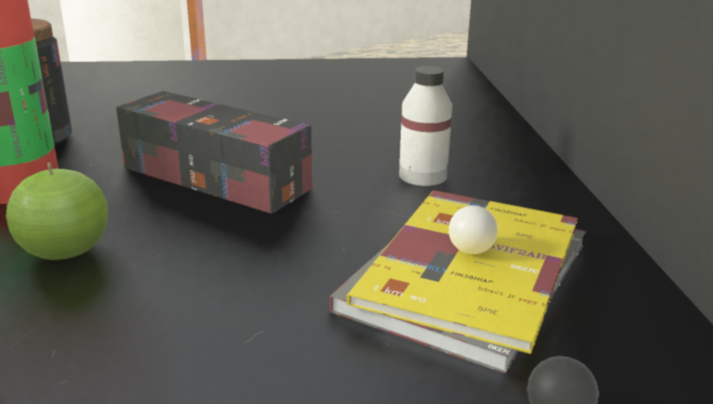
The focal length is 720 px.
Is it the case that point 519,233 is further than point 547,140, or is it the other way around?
point 547,140

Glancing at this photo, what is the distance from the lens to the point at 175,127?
744 millimetres

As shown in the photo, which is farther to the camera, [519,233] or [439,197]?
[439,197]

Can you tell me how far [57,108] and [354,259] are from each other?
442mm

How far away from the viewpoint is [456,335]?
1.698 feet

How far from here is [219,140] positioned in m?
0.717

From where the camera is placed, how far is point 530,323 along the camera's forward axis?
1.689 feet

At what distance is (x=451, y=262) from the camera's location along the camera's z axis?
0.590 metres

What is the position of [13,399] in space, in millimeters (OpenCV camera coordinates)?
(-224, 129, 474)

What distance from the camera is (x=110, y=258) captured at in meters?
0.635

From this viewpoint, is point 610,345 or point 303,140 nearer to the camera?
point 610,345

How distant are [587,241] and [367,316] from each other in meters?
0.247

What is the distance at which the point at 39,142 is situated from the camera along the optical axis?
0.729 meters

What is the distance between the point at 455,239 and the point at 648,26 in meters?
0.264

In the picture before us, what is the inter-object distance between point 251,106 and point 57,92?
0.854ft

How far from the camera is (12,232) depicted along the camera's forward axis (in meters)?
0.605

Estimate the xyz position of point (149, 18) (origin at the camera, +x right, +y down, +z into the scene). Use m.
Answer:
(-0.503, -0.444, 1.759)
